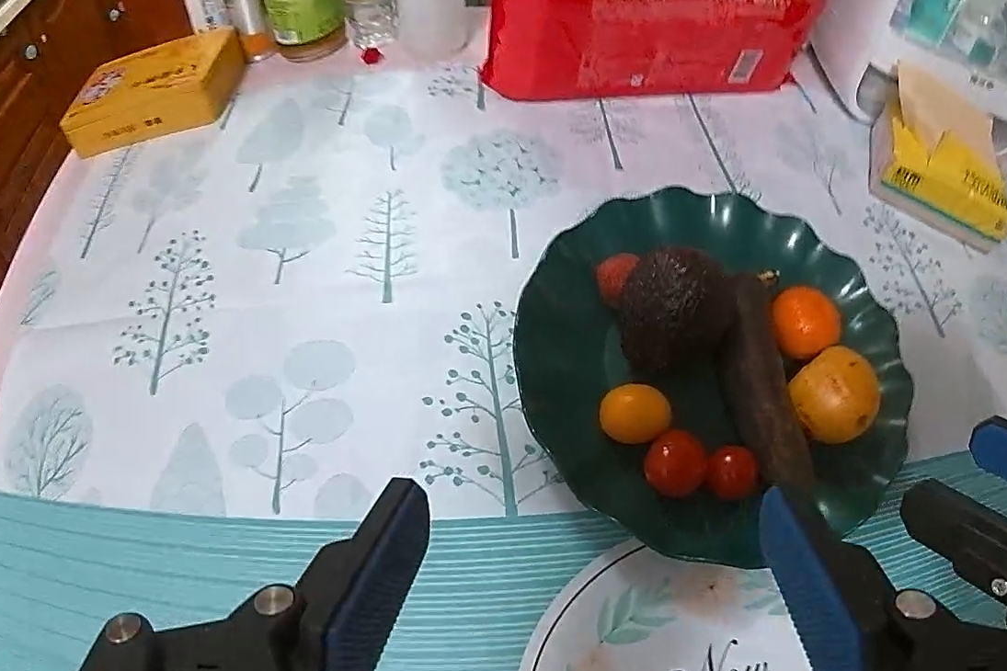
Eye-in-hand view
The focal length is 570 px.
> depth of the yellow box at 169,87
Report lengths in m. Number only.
0.346
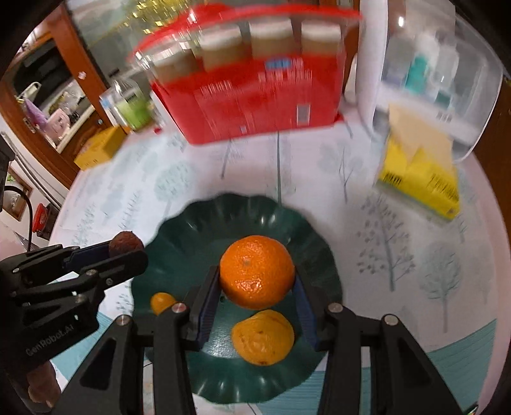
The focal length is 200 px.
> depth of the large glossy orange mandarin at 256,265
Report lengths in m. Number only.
0.102
